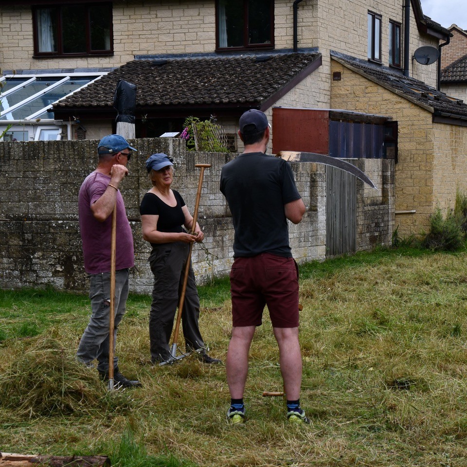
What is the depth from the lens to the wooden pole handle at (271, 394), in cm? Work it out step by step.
Opposite edges: (262, 394), (284, 394)
Physical size parallel to the image plane ≈ 15.5 cm
Size in pixels = 284 − 262 = 22 px
Focal length ≈ 740 px
Depth = focal length × physical size / size in pixels = 740 × 15.5 / 22 = 521.4 cm
